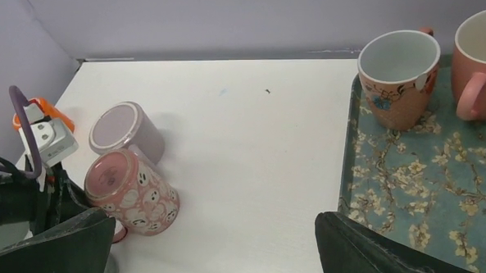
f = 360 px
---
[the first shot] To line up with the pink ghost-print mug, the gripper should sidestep left.
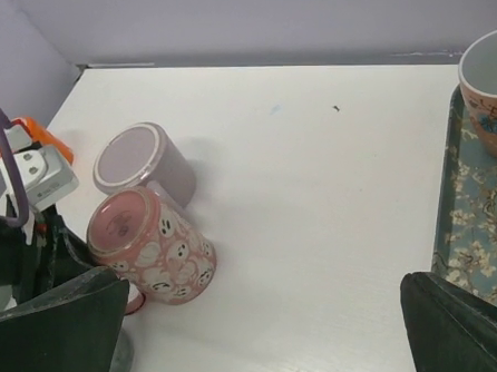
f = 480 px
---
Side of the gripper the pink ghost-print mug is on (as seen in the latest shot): left
